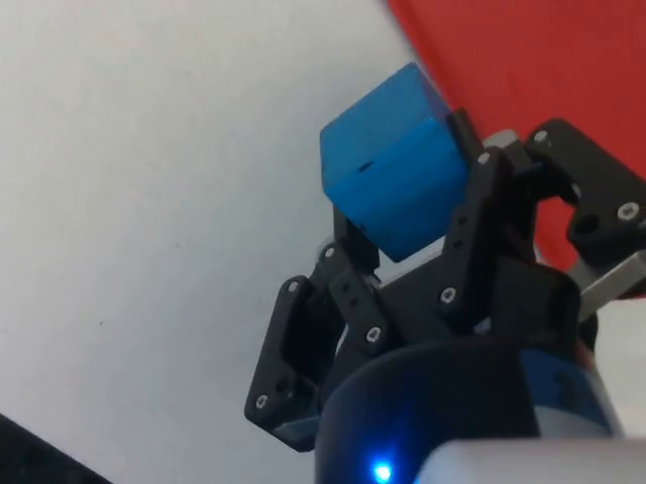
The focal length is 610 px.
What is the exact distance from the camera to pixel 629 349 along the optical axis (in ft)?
1.72

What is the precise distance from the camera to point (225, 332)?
0.53 meters

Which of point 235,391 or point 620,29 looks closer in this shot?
point 620,29

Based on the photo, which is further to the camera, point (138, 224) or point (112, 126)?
point (138, 224)

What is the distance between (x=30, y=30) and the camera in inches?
14.87

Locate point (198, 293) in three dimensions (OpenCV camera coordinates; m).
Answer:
(-0.104, 0.034, 0.506)

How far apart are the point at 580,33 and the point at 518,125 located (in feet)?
0.21

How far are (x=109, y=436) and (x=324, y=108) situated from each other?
0.42m

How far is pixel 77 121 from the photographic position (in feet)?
1.36

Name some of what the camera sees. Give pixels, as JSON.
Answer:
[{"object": "large blue block", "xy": [394, 171]}]

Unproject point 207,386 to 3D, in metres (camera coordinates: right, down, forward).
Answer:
(-0.110, 0.126, 0.578)

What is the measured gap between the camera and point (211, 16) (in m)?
0.37

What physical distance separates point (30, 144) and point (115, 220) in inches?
3.02

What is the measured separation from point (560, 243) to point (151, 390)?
0.39m

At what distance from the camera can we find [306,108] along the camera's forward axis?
15.85 inches

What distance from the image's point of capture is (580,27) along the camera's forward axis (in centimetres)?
35.8

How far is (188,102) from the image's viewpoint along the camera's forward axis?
403 millimetres

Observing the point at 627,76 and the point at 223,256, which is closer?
the point at 627,76
